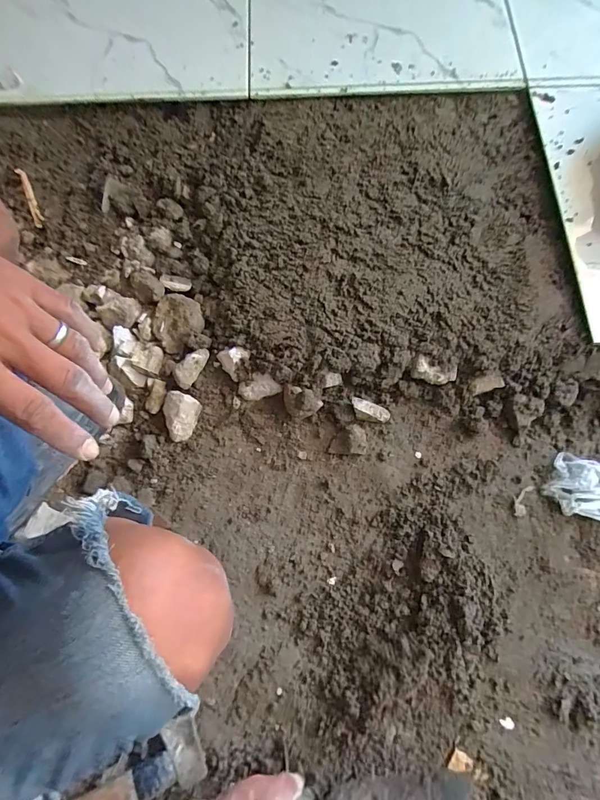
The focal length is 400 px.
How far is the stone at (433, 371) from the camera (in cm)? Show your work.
Opposite edges: (411, 364), (456, 379)
True span ≈ 7.3 cm
Span in the image = √((456 - 411)² + (379 - 364)²) = 47 px
Depth = focal length · true span / span in the image = 400 · 7.3 / 47 = 62.1 cm
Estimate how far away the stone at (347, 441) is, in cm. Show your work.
Opposite edges: (328, 445), (367, 445)
True span ≈ 6.0 cm
Span in the image = 367 - 328 = 39 px
Depth = focal length · true span / span in the image = 400 · 6.0 / 39 = 61.5 cm
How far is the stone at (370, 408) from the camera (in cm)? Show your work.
Opposite edges: (350, 402), (390, 417)
True span ≈ 6.7 cm
Span in the image = √((390 - 350)² + (417 - 402)²) = 43 px
Depth = focal length · true span / span in the image = 400 · 6.7 / 43 = 62.3 cm
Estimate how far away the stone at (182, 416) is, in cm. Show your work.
Opposite edges: (179, 391), (179, 443)
True span ≈ 8.0 cm
Span in the image = 443 - 391 = 52 px
Depth = focal length · true span / span in the image = 400 · 8.0 / 52 = 61.5 cm
